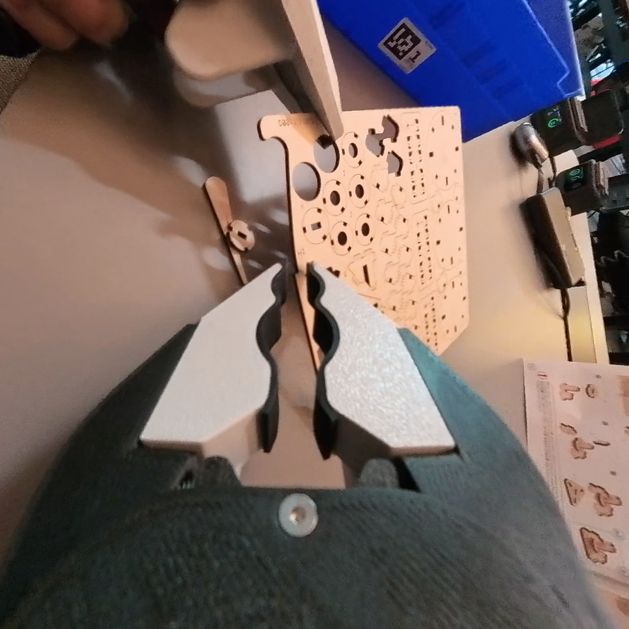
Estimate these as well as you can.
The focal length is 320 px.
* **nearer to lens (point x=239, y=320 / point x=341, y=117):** Point x=239, y=320.
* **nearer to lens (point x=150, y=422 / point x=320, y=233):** Point x=150, y=422.
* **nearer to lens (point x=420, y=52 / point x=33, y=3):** Point x=33, y=3.
